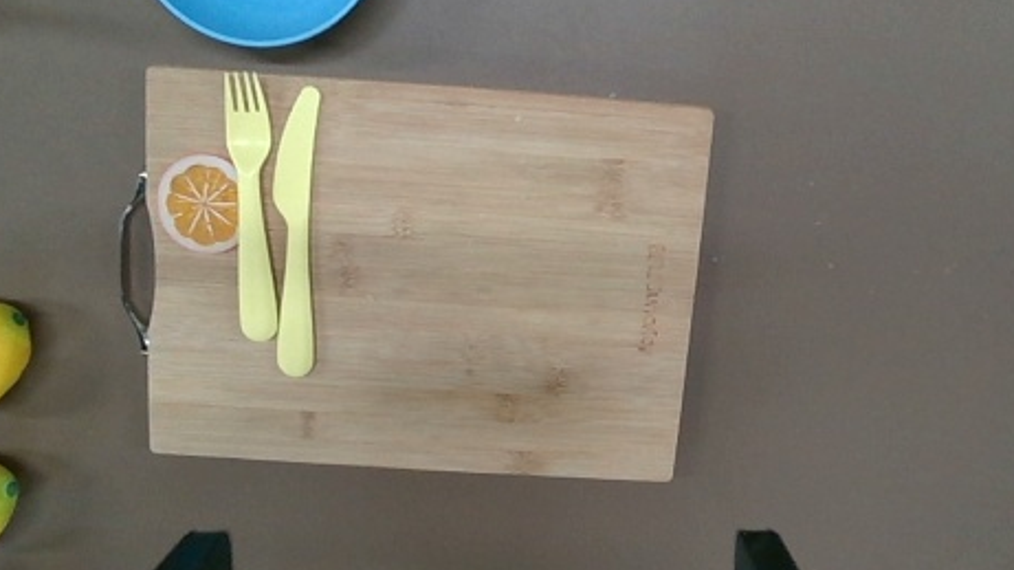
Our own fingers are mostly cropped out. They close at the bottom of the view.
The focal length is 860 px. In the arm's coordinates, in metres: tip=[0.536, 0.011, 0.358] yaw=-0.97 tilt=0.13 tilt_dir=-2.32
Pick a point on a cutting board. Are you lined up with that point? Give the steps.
Cutting board: pixel (504, 238)
Going straight down, the gripper lands at: (504, 206)
Offset right in the picture ≈ 0.000 m
Offset up in the picture ≈ -0.019 m
Picture right, in the arm's axes = (cos(yaw), sin(yaw)) = (cos(-0.97), sin(-0.97)) = (0.565, -0.825)
Picture up, in the arm's axes = (-sin(yaw), cos(yaw)) = (0.825, 0.565)
Move = offset right · picture right + offset up · picture up = 0.000 · (0.565, -0.825) + (-0.019) · (0.825, 0.565) = (-0.016, -0.011) m
New position = tip + move = (0.536, 0.011) + (-0.016, -0.011) = (0.520, 0.000) m
Distance to move = √((-0.016)² + (-0.011)²) = 0.019 m
Lined up (within 0.02 m)? 0.019 < 0.02, so yes
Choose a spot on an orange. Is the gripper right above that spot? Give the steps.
Orange: pixel (196, 194)
Going straight down, the gripper lands at: (504, 206)
Offset right in the picture ≈ -0.177 m
Offset up in the picture ≈ 0.012 m
Picture right, in the arm's axes = (cos(yaw), sin(yaw)) = (cos(-0.97), sin(-0.97)) = (0.565, -0.825)
Picture up, in the arm's axes = (-sin(yaw), cos(yaw)) = (0.825, 0.565)
Move = offset right · picture right + offset up · picture up = -0.177 · (0.565, -0.825) + 0.012 · (0.825, 0.565) = (-0.090, 0.153) m
New position = tip + move = (0.536, 0.011) + (-0.090, 0.153) = (0.446, 0.164) m
Distance to move = √((-0.090)² + 0.153²) = 0.178 m
Lined up (within 0.02 m)? 0.178 ≥ 0.02, so no
